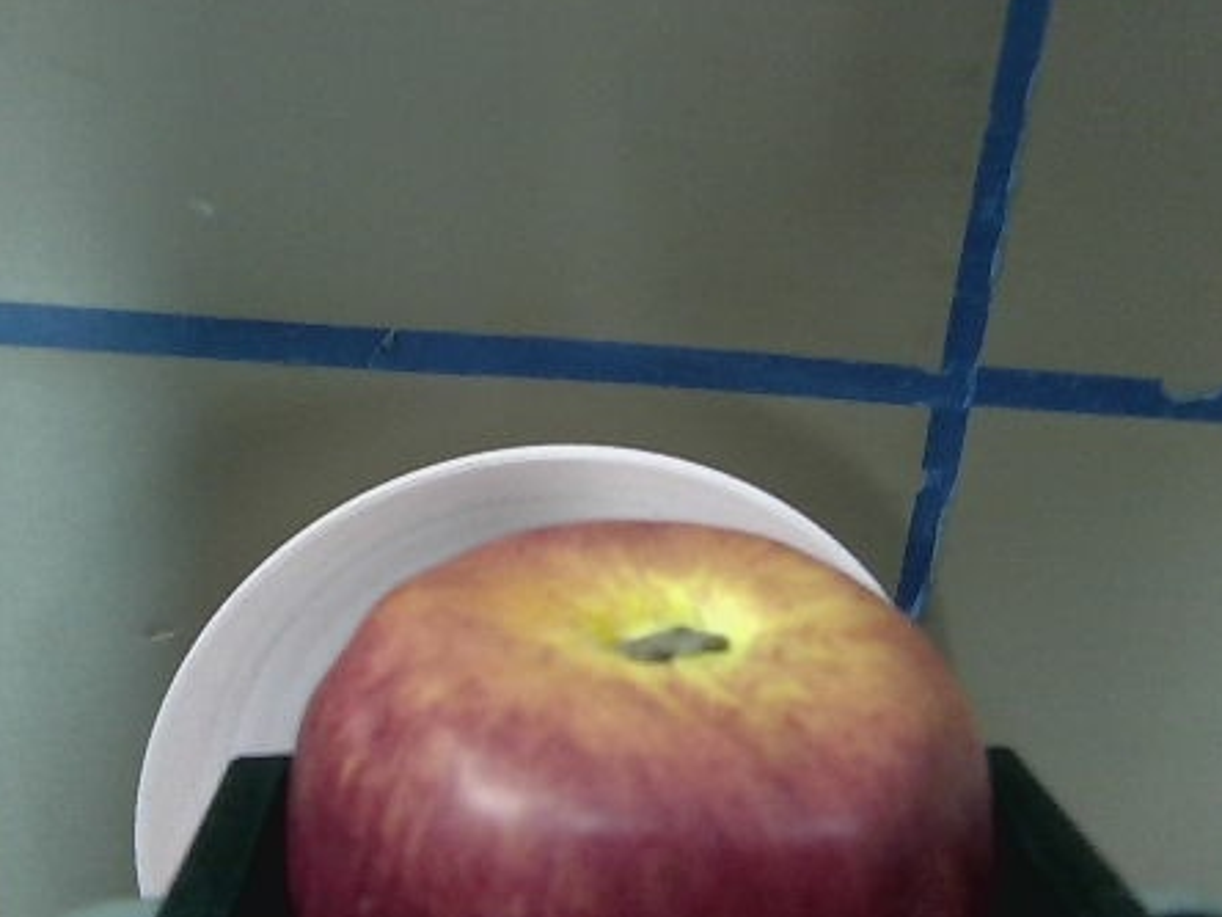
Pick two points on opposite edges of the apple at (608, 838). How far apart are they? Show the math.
Actual span ≈ 7.0 cm
Endpoints: (287, 838), (989, 838)
Apparent span = 989 - 287 = 702 px
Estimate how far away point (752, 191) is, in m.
0.298
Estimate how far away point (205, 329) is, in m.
0.295
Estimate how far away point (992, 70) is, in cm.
29.5
